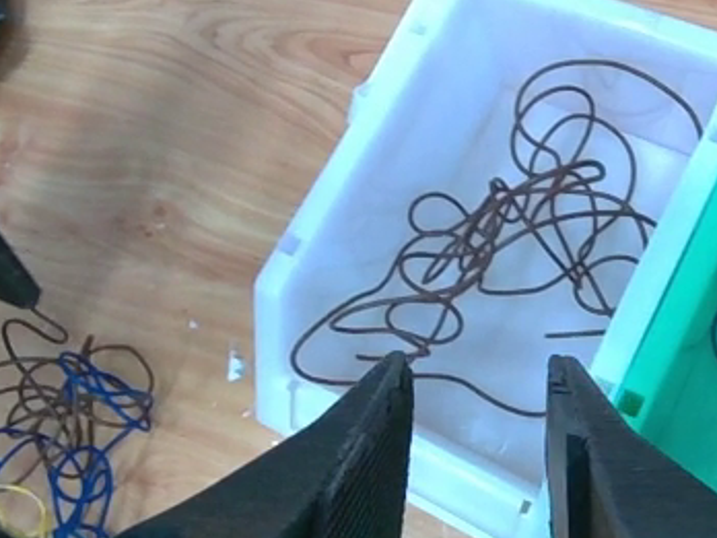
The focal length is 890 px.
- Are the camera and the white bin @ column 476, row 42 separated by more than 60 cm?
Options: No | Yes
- No
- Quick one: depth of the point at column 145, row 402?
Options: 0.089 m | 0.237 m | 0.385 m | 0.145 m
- 0.385 m
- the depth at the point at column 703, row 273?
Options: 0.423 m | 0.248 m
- 0.248 m
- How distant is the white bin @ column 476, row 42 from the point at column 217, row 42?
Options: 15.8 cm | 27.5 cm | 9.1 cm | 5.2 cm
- 15.8 cm
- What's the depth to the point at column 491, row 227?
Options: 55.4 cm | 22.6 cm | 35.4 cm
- 35.4 cm
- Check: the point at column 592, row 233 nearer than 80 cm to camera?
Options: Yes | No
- Yes
